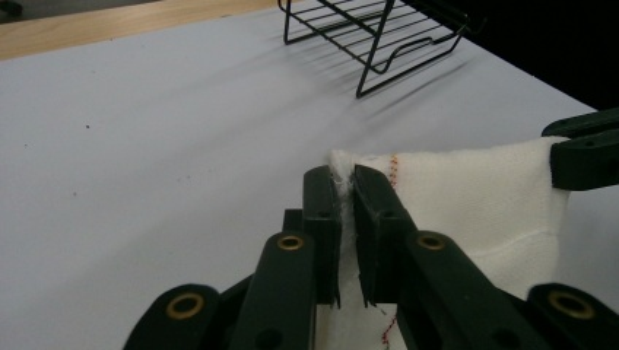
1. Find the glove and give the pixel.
No glove in view.
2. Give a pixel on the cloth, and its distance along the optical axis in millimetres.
(467,203), 117 millimeters
